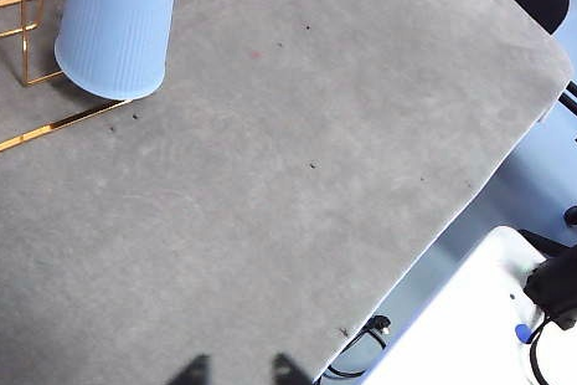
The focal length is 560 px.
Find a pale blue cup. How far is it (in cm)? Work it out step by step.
Location: (112, 41)
Edge pixels: (62, 19), (168, 32)
Span in the image = √((168 − 62)² + (32 − 19)²) = 107 px
Physical span ≈ 7.5 cm
Depth = focal length × physical span ÷ span in the image = 560 × 7.5 ÷ 107 = 39.3 cm
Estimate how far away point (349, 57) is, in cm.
60.8
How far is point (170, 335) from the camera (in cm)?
39.4
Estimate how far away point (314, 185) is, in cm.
50.8
